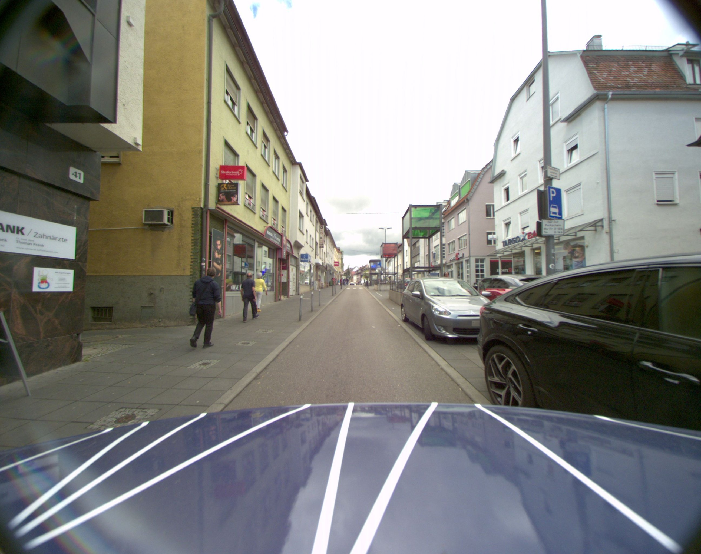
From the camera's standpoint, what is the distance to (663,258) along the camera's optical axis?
39.4 feet

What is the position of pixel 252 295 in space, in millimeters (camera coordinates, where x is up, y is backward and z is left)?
(-516, -8200, 3317)

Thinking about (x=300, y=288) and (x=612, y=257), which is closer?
(x=612, y=257)

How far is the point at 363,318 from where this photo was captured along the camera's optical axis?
9888 mm

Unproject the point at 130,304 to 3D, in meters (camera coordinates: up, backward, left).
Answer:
(-0.73, -7.21, 6.49)

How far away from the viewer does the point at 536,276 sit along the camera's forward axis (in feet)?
56.3

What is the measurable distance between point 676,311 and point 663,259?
17.0 meters

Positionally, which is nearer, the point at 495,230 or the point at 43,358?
the point at 43,358

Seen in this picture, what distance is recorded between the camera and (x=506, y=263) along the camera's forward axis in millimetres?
26334

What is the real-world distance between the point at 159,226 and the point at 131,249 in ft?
3.91

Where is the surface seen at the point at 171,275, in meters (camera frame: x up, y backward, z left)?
(0.12, -7.26, 5.33)

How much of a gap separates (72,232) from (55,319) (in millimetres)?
1414

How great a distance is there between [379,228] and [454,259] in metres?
10.5

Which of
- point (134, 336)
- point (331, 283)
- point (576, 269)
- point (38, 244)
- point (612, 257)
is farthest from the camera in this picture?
point (331, 283)

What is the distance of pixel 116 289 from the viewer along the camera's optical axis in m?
7.23

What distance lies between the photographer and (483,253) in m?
26.3

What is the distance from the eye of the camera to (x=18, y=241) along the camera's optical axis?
11.3ft

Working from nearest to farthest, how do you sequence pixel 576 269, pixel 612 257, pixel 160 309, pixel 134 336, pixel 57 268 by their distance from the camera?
pixel 57 268
pixel 134 336
pixel 160 309
pixel 612 257
pixel 576 269

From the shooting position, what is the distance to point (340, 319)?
10.00 metres

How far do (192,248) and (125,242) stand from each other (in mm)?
2045

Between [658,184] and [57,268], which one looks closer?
[57,268]

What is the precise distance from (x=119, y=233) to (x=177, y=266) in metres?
2.03

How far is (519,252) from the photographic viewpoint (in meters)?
18.7
